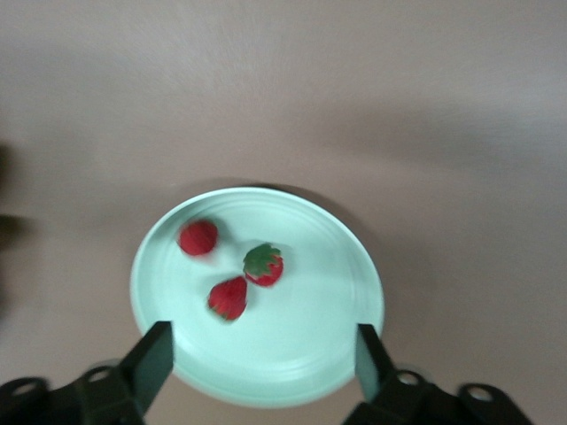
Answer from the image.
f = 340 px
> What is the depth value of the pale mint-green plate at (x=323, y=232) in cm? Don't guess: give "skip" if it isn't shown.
Roughly 26.1 centimetres.
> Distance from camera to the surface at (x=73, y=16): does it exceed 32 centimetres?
No.
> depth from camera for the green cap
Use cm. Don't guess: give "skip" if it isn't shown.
Roughly 25.4 centimetres.
